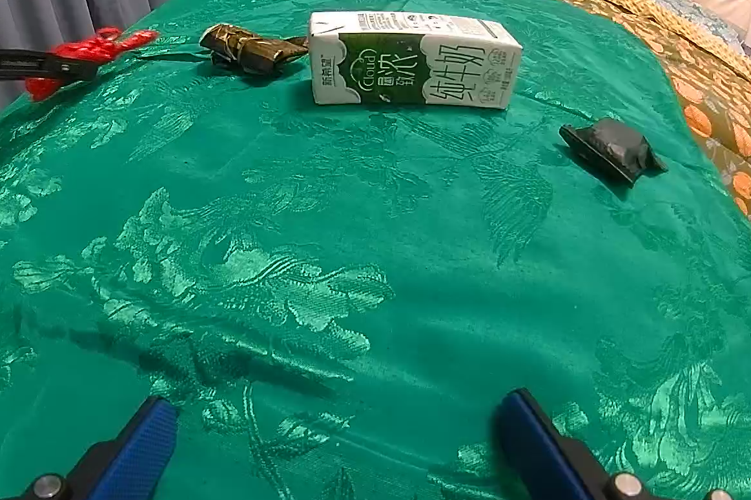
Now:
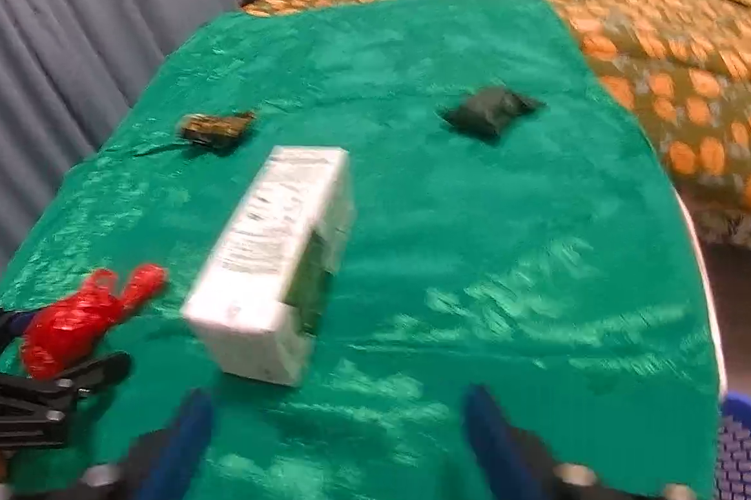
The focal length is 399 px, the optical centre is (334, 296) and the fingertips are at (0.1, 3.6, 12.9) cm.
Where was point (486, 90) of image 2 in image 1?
[613, 124]
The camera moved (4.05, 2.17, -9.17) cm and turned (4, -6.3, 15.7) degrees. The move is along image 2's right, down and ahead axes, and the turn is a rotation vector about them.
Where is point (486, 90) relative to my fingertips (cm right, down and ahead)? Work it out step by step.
Same point in image 1: (613, 124)
Lens distortion: too large to triangulate
Depth by eye ≈ 26.2 cm
Right of the camera ≈ 11.8 cm
Down from the camera ≈ -15.9 cm
Offset = (right, down, depth) - fingertips = (11.8, -15.9, 26.2) - (0.1, 3.6, 12.9) = (11.7, -19.5, 13.3) cm
Would closing now pinch that exact spot? no
